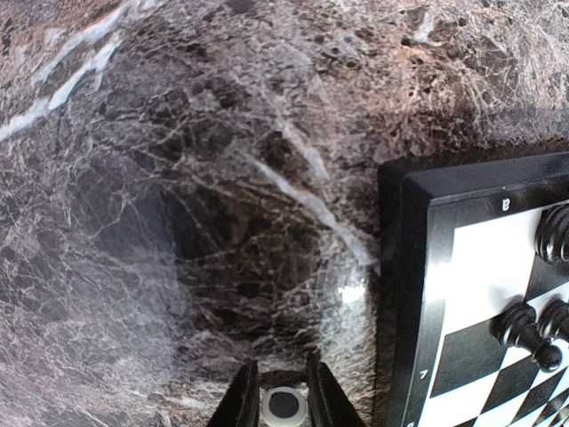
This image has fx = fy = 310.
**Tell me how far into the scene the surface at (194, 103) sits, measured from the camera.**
The depth is 0.067 m.

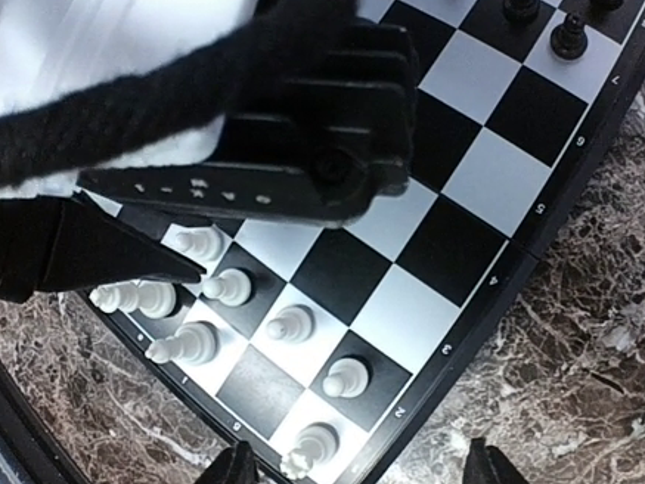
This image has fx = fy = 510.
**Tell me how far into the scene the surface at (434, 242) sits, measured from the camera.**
The depth is 0.192 m.

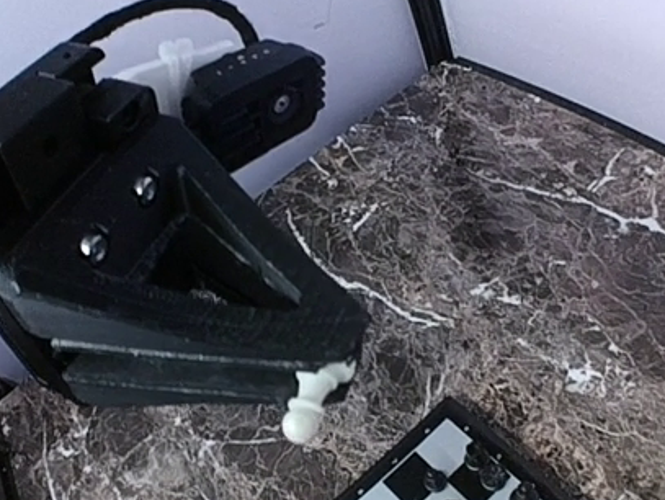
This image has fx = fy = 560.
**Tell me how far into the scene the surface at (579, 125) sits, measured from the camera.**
The depth is 0.548 m.

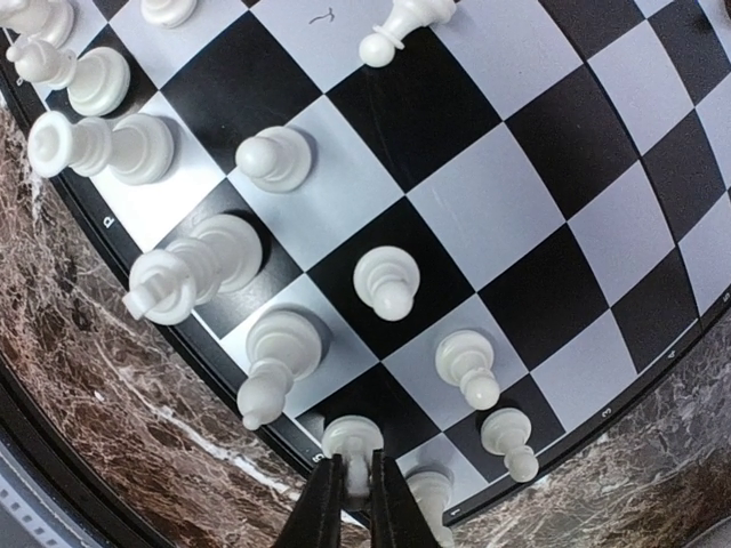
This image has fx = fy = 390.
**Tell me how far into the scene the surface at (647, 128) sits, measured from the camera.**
The depth is 0.086 m.

